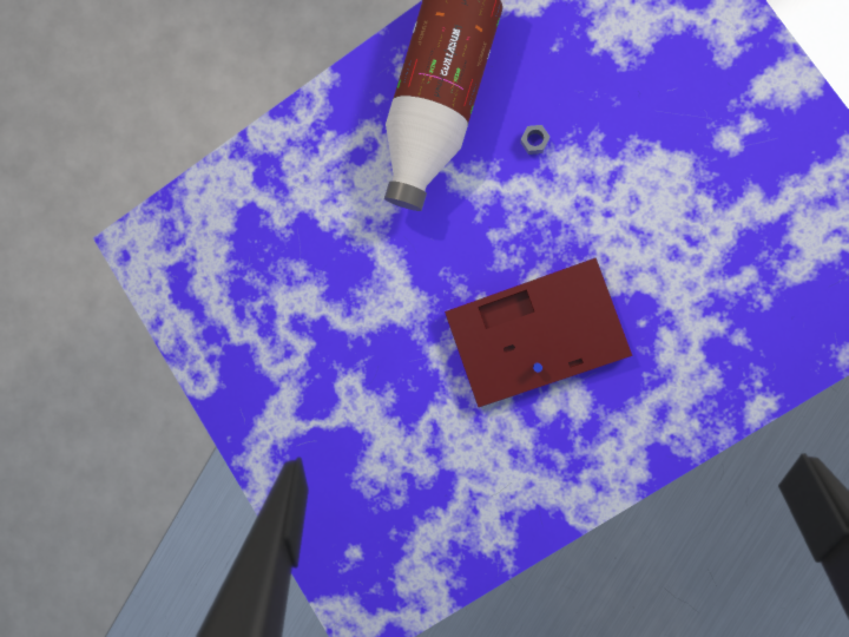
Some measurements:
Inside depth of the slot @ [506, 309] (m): 0.010 m
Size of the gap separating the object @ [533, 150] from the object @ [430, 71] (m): 0.043 m
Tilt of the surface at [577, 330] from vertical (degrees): 90 deg
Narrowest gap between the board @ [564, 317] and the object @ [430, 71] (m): 0.078 m
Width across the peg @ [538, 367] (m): 0.006 m
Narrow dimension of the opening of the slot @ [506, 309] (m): 0.018 m
